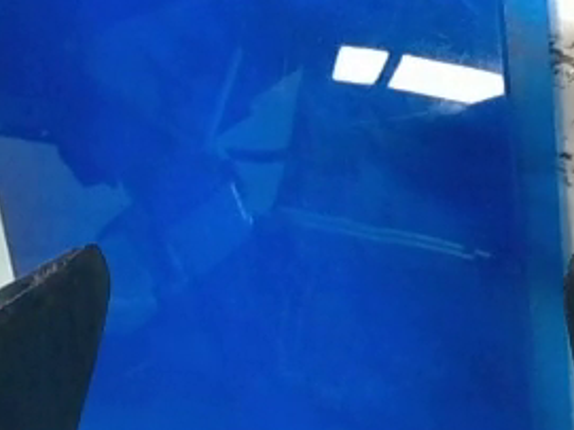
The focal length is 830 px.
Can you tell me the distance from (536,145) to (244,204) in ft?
0.278

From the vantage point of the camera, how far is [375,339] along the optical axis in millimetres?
191

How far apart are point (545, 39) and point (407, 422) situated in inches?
3.77

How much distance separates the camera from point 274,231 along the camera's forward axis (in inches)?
8.05

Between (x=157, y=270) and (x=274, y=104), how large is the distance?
7.6cm

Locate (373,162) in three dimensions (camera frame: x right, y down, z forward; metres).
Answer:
(0.018, -0.011, 0.175)

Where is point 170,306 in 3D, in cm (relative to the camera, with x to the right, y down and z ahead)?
(-3.3, 2.6, 24.7)

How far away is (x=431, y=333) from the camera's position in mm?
178

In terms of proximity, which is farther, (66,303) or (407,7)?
(407,7)

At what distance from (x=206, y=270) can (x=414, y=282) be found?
0.071m

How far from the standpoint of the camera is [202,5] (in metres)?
0.198

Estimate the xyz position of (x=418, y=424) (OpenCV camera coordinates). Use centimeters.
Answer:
(3.0, 4.7, 19.0)

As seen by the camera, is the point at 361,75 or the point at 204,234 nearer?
the point at 361,75

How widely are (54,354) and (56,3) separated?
139 mm

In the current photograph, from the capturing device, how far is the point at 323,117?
0.181m

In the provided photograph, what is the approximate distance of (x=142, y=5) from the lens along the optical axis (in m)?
0.213

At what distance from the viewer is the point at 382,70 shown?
6.50 inches

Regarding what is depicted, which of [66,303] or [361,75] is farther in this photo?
[361,75]

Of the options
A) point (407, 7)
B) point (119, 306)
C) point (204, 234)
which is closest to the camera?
point (407, 7)

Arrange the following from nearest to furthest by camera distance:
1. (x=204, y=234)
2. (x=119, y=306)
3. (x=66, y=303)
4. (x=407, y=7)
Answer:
(x=66, y=303) < (x=407, y=7) < (x=204, y=234) < (x=119, y=306)

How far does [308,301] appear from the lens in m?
0.203

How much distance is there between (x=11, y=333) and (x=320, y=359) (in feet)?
0.341

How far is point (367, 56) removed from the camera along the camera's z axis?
167 millimetres
